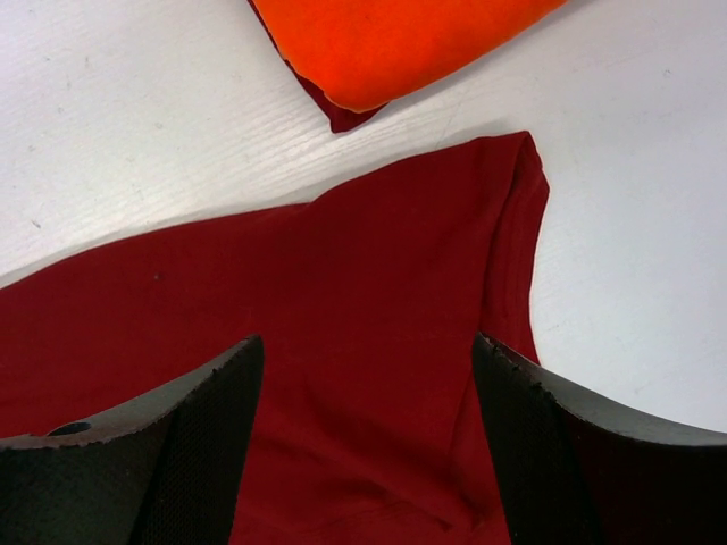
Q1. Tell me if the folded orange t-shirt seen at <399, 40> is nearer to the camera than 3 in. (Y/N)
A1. N

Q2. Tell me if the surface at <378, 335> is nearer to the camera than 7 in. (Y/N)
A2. N

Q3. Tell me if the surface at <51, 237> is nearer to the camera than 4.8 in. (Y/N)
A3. N

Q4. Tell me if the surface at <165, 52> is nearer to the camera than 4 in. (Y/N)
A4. N

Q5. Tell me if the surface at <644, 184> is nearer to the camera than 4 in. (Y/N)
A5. N

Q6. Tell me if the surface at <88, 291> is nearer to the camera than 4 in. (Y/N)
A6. N

